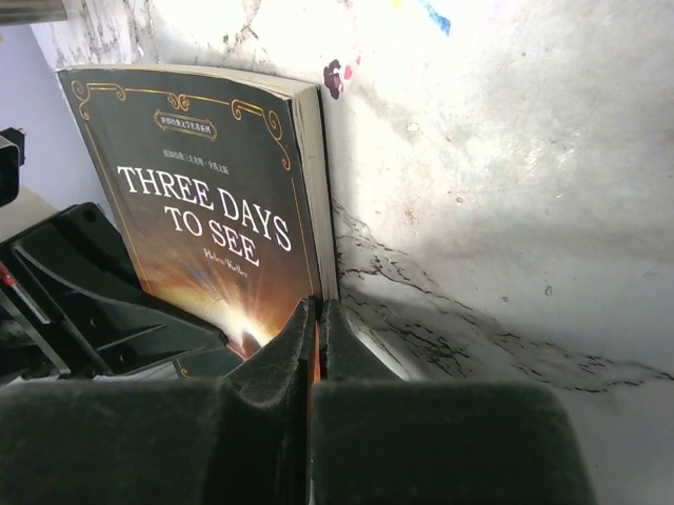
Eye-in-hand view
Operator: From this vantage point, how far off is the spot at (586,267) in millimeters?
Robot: Around 74 mm
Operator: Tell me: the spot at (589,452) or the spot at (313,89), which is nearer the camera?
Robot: The spot at (589,452)
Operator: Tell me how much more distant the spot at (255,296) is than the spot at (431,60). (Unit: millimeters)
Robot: Around 103 mm
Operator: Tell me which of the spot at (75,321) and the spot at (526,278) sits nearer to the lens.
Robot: The spot at (526,278)
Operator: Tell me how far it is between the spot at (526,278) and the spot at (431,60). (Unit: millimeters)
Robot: Around 48 mm
